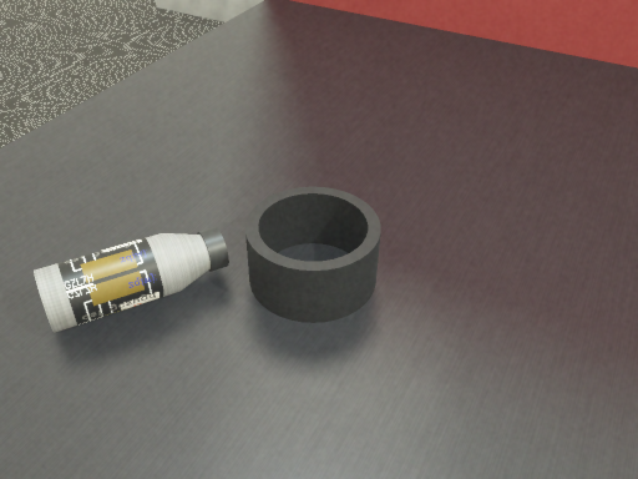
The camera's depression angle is 39°.
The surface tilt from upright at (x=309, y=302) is 0°.
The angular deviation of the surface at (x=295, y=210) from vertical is 0°.
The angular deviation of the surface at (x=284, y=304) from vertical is 0°.
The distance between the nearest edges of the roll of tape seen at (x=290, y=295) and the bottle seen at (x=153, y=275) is 0.013 m.
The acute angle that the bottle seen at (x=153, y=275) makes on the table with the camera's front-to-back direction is 62°.
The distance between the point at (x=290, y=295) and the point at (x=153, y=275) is 0.092 m.
